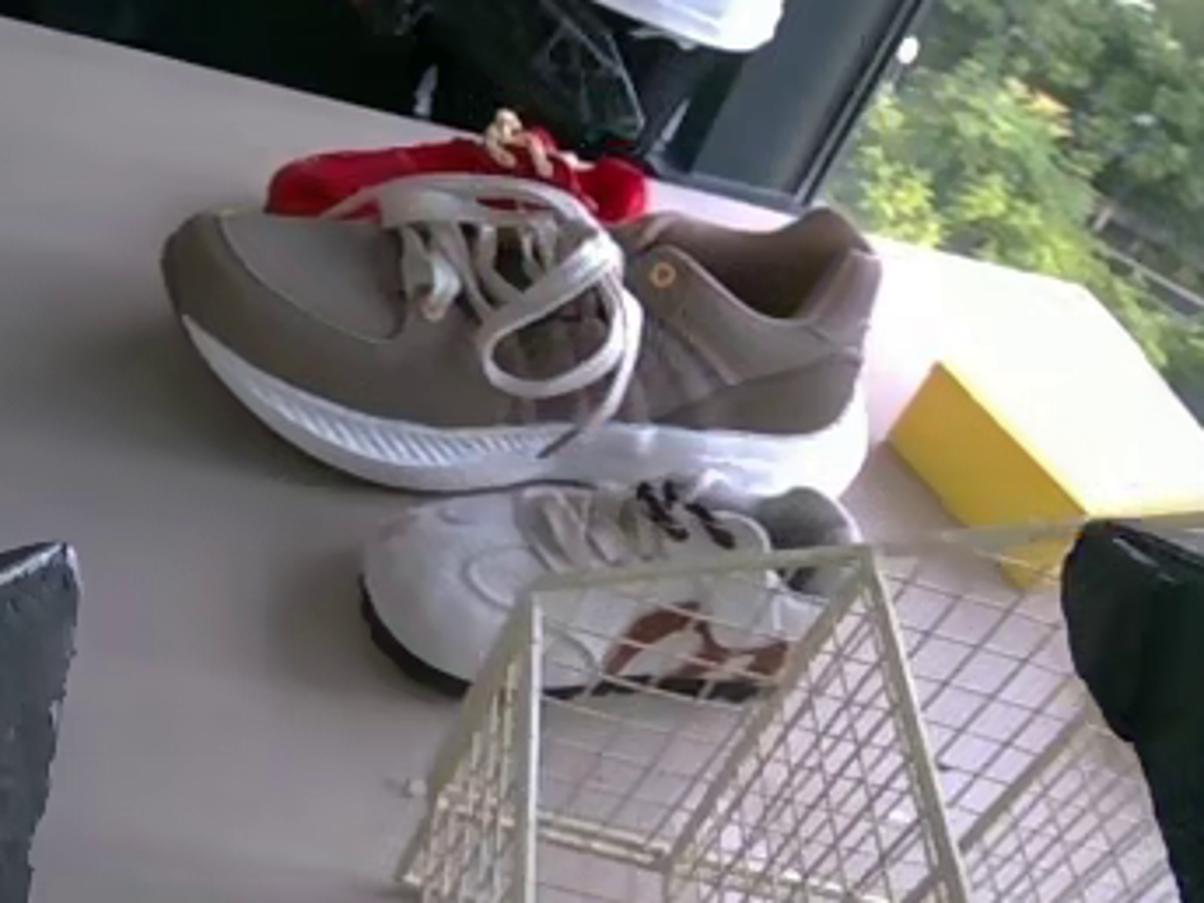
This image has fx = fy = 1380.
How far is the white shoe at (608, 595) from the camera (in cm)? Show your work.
Physical span ≈ 5.7 cm
Opposite edges: (607, 692), (611, 493)
Apparent span = √((611 - 607)² + (692 - 493)²) = 199 px
Distance from the camera = focal length × physical span / apparent span = 1380 × 5.7 / 199 = 39.5 cm
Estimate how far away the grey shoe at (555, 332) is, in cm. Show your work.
Physical span ≈ 22.1 cm
Opposite edges: (189, 329), (861, 336)
Apparent span = √((861 - 189)² + (336 - 329)²) = 672 px
Distance from the camera = focal length × physical span / apparent span = 1380 × 22.1 / 672 = 45.4 cm
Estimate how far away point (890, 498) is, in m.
0.55
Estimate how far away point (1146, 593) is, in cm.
9.1
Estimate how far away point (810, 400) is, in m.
0.46
